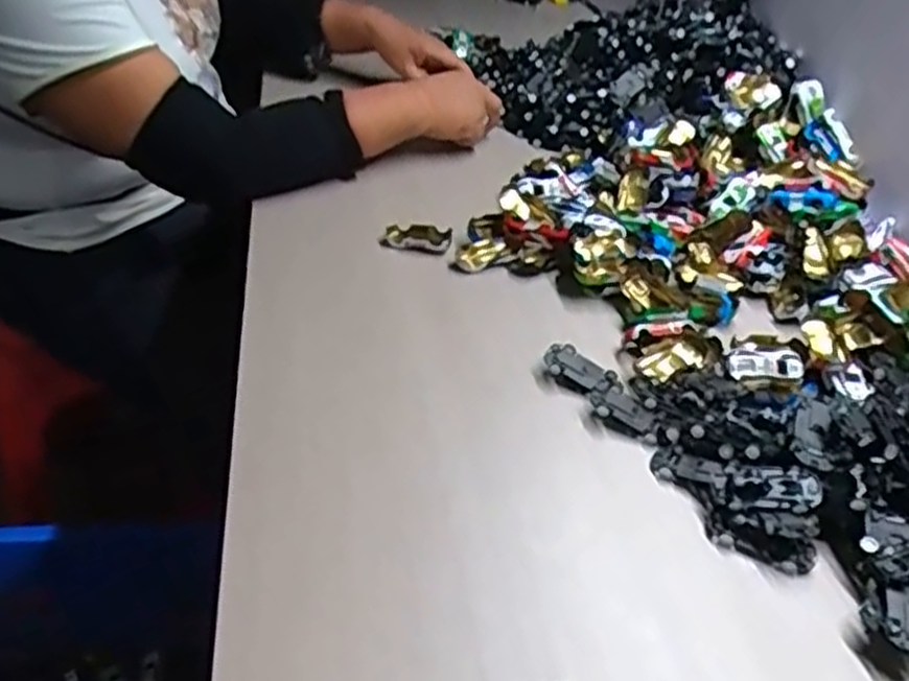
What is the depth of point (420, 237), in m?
0.775
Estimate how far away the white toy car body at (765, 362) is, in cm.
62.2
